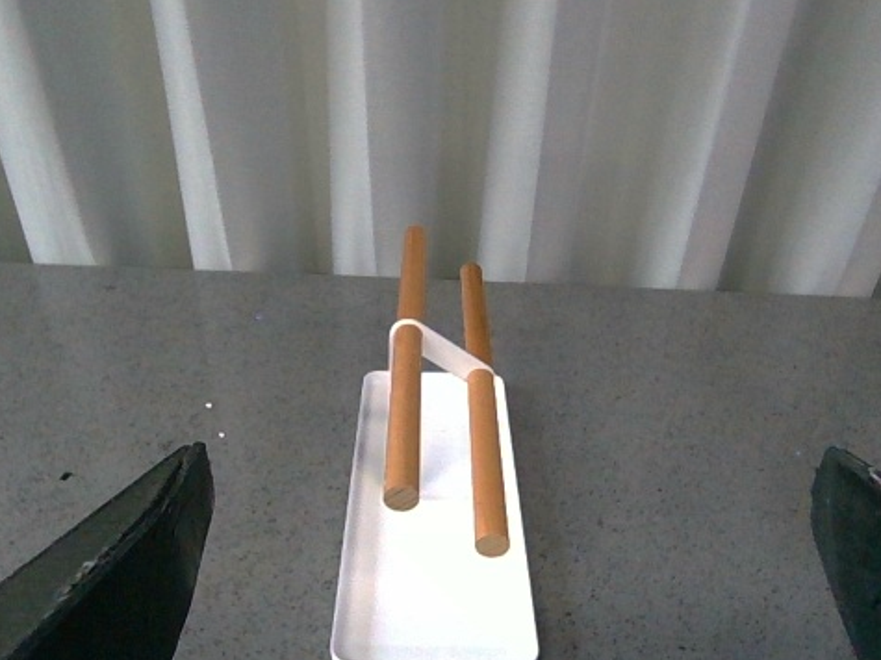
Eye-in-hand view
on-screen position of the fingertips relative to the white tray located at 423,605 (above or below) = above
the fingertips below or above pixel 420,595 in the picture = above
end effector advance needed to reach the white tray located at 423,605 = 19.3 cm
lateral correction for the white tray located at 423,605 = left
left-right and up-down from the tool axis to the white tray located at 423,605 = left: 1.6 cm; down: 26.5 cm
